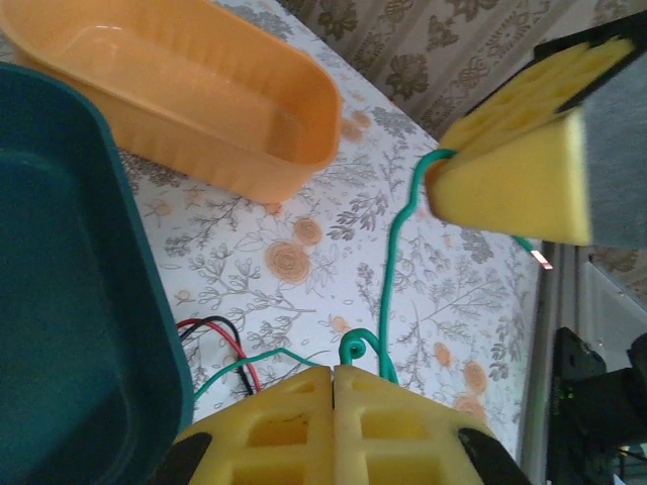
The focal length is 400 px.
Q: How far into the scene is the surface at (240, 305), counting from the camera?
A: 28.2 cm
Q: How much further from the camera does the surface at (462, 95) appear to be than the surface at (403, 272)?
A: 18.5 cm
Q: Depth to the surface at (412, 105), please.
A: 61.1 cm
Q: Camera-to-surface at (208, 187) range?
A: 32.4 cm
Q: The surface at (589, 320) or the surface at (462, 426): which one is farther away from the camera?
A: The surface at (589, 320)
